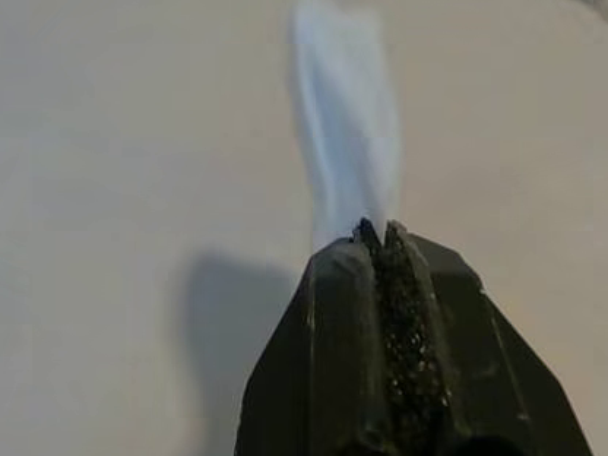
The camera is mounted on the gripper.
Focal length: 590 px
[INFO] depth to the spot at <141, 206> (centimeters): 24.1
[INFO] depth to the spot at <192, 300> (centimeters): 20.6
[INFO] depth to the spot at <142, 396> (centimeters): 17.3
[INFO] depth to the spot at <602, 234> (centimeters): 29.4
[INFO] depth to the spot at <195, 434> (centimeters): 16.7
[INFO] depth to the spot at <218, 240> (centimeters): 23.3
